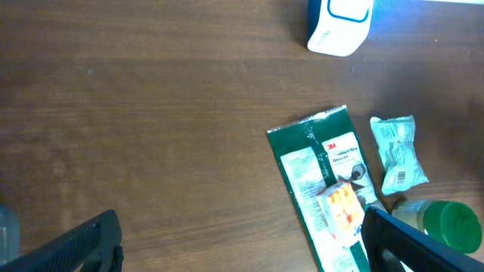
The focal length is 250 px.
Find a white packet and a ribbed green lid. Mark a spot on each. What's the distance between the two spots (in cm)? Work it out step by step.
White packet: pixel (394, 131), depth: about 38.3 cm
Ribbed green lid: pixel (451, 221), depth: about 31.6 cm
Offset across the image: about 12.4 cm
Depth offset = 38.3 - 31.6 = 6.7 cm
Straight-line distance = sqrt(offset across the image^2 + depth offset^2) = sqrt(12.4^2 + 6.7^2) = 14.1 cm
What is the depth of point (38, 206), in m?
0.292
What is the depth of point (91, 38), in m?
0.356
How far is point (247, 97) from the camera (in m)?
0.388
